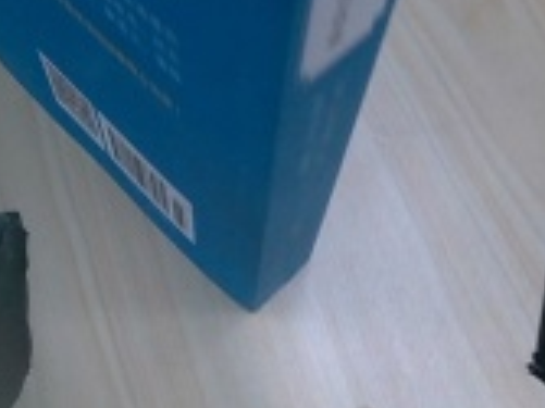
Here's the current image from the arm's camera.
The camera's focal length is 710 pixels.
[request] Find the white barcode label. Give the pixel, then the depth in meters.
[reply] (x=119, y=155), 0.209m
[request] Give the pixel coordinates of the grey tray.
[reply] Not in this picture
